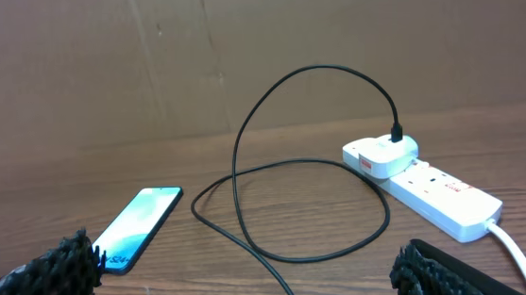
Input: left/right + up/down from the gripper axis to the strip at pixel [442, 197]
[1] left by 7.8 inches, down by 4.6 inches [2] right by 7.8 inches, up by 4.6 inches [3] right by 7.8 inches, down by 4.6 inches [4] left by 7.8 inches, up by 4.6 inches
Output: 3
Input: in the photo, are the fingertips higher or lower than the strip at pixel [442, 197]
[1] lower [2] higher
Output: 1
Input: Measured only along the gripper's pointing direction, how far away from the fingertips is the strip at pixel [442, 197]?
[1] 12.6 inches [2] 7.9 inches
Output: 2
